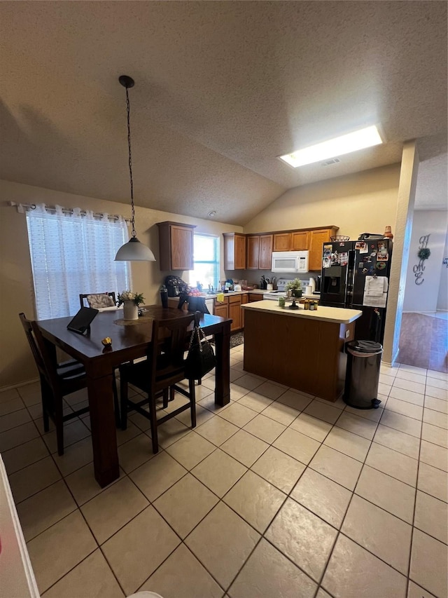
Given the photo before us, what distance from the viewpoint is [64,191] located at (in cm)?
321

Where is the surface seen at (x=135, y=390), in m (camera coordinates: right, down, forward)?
(-1.05, 1.08, 2.86)

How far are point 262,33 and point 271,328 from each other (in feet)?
8.51

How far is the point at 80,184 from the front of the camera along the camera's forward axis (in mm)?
3197

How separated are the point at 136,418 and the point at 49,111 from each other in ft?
10.1

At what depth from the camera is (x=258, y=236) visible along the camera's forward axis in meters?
5.53

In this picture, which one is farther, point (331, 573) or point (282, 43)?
point (282, 43)

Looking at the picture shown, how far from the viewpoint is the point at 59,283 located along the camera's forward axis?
324 cm

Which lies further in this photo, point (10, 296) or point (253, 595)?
point (10, 296)

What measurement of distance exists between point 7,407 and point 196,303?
2.24 meters

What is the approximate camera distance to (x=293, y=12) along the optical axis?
5.13ft

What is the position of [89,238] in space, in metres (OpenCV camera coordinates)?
(-1.94, -0.87, 3.47)

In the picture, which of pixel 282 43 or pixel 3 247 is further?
pixel 3 247

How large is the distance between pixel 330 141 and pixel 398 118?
79 centimetres

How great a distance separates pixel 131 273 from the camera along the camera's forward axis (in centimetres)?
399

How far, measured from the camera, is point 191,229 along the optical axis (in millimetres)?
4523

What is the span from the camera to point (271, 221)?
5527mm

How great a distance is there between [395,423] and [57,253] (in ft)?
14.1

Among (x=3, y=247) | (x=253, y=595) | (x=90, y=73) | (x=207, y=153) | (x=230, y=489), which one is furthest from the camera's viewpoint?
(x=207, y=153)

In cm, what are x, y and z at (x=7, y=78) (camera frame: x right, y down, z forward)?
(-177, -180, 196)

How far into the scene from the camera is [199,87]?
7.21 ft

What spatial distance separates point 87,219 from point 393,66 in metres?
3.72

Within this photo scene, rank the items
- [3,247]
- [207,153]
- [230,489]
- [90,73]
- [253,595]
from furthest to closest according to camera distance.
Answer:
[207,153], [3,247], [90,73], [230,489], [253,595]
